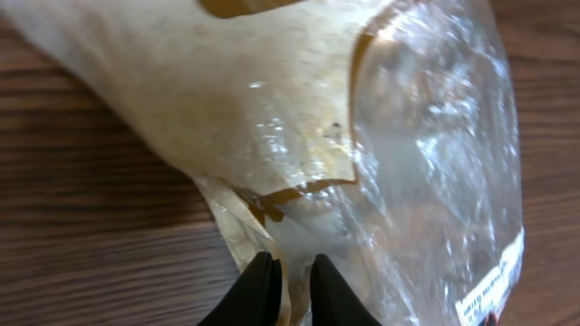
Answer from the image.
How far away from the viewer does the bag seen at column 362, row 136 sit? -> 11.6 cm
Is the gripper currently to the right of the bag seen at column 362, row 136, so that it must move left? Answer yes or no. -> no
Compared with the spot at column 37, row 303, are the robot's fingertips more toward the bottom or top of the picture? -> top
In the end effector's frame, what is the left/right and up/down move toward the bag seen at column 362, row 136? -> right: 2.9 cm, up: 3.1 cm
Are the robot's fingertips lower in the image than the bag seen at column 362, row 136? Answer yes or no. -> yes
